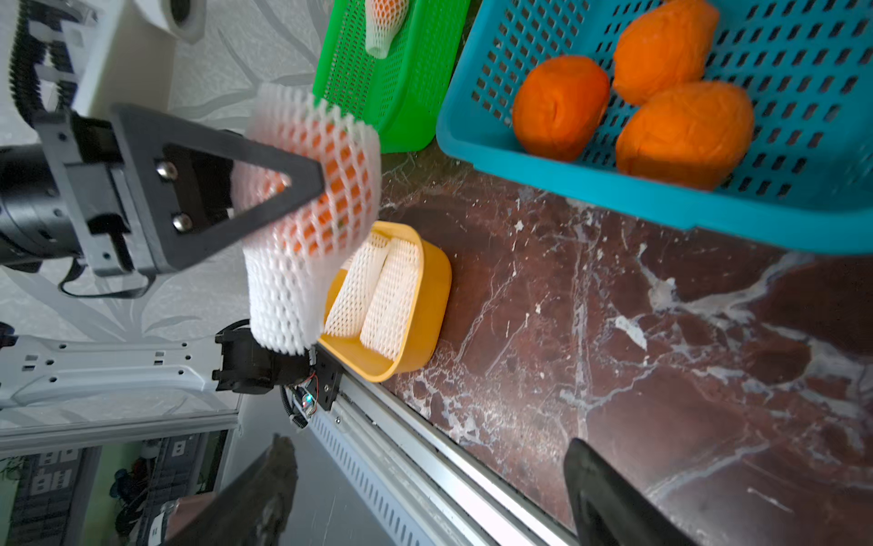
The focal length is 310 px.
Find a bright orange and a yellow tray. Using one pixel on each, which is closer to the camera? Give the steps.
Bright orange: pixel (562, 97), depth: about 22.8 cm
Yellow tray: pixel (365, 361), depth: about 36.3 cm
Depths: 22.8 < 36.3
Closer: bright orange
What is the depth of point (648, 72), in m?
0.205
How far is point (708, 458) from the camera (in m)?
0.192
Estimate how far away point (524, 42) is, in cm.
26.7
